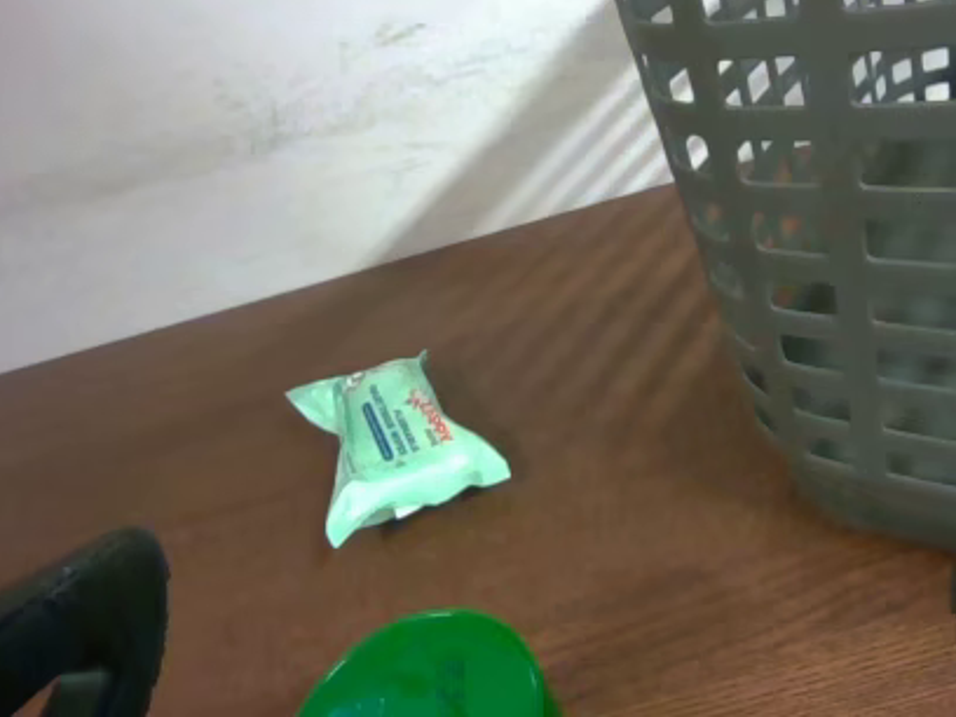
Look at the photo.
**If this photo were flipped upside down, would the wipes packet at (411, 460) appear above the green-lidded jar?**
No.

**A gripper starting at the camera moves straight at a fixed speed. Which of the wipes packet at (411, 460) or the green-lidded jar takes less time to reach?**
The green-lidded jar.

